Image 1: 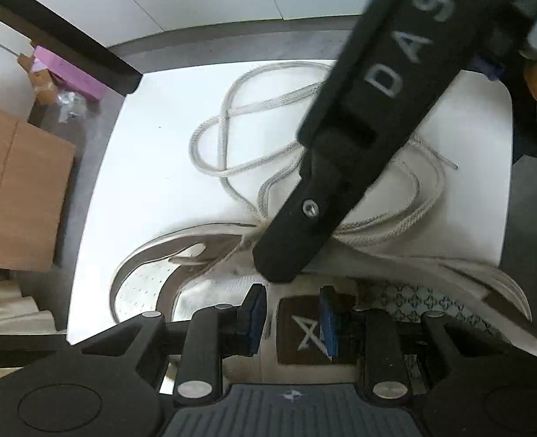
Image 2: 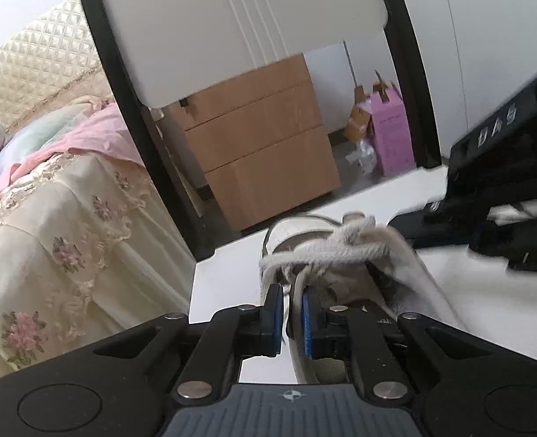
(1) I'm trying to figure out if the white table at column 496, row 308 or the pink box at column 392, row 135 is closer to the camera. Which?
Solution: That's the white table.
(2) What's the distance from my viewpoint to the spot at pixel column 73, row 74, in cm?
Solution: The depth is 99.8 centimeters.
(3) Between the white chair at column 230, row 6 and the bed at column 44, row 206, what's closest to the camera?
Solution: The white chair is closer to the camera.
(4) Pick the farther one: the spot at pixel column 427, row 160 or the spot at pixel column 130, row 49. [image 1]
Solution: My answer is the spot at pixel column 130, row 49.
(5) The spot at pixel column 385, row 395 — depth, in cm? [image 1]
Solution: Estimated at 5.5 centimeters.
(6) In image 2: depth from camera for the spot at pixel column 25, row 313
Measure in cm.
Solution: I'd estimate 26.4 centimeters.
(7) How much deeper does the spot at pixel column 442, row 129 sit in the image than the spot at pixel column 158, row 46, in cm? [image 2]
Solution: It's 60.2 centimeters deeper.
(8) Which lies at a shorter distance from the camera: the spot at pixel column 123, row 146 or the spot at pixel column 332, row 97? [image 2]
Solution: The closer one is the spot at pixel column 123, row 146.
